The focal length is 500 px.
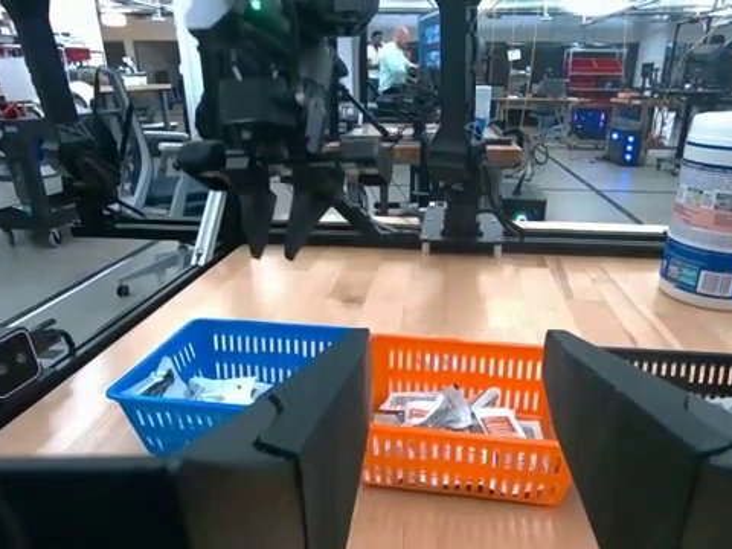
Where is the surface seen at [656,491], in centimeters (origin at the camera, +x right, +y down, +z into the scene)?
(3.9, 2.9, 6.3)

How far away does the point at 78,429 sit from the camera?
1.307 ft

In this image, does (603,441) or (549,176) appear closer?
(603,441)

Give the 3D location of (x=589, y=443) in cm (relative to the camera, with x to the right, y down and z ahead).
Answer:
(3.8, 2.9, 8.1)

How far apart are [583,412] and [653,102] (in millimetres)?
4329

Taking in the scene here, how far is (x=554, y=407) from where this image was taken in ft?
0.31

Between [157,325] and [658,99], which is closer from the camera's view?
[157,325]

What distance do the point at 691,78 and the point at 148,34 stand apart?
433.1cm

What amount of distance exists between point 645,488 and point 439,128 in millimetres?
659

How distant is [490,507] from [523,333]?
0.24 meters

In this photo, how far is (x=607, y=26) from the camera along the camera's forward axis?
3969 mm

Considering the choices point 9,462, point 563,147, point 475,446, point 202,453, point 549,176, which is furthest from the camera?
point 563,147

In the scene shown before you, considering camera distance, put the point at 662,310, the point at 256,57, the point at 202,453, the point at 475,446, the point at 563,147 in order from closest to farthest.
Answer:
the point at 202,453 → the point at 475,446 → the point at 256,57 → the point at 662,310 → the point at 563,147

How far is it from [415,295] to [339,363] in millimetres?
531

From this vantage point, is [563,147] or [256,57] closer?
[256,57]

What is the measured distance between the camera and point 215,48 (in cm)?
39.9

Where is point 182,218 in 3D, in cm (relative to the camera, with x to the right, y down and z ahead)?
(-29.1, -8.9, 81.4)

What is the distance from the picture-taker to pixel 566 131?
12.879ft

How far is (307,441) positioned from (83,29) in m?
4.98

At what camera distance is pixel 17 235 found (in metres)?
3.20

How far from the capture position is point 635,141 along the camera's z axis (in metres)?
3.67

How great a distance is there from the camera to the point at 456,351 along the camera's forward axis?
15.11 inches

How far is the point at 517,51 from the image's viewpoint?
3984 millimetres
